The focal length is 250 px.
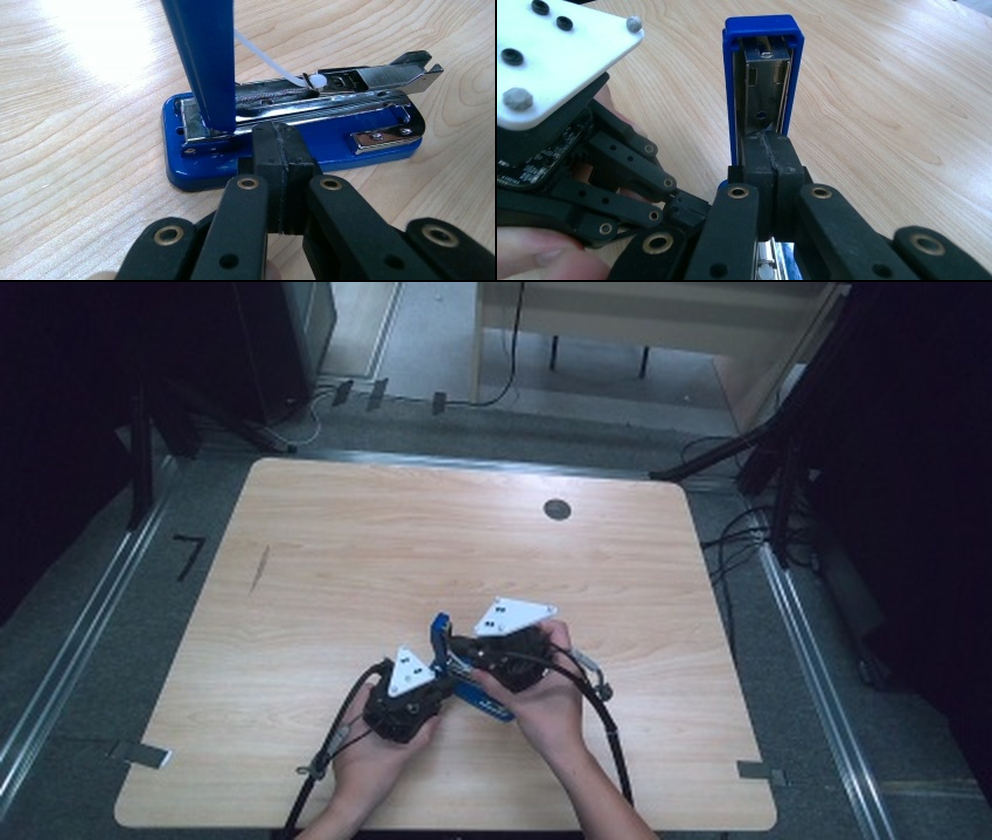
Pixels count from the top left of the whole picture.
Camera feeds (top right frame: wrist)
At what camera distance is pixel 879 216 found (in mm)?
178

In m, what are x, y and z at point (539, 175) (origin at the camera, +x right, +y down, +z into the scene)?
(-0.080, 0.014, 0.099)

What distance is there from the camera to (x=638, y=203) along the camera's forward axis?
123 millimetres

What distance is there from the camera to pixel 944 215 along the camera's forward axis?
0.178 metres

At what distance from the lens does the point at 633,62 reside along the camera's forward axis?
27.8cm

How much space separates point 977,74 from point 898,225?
0.207 metres

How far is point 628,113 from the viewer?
0.771 ft

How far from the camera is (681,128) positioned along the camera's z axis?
224 mm

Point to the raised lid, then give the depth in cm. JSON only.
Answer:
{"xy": [762, 70], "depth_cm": 8.6}

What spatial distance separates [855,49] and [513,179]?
1.023 ft

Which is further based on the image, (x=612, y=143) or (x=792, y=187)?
(x=612, y=143)

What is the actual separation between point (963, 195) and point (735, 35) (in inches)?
8.20

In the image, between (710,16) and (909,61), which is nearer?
(909,61)

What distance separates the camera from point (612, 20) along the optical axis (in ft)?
0.305

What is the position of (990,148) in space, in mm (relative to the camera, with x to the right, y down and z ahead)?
(204, 7, 210)

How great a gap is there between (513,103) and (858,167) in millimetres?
205

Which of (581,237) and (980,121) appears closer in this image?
(581,237)

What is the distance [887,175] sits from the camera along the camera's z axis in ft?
0.644
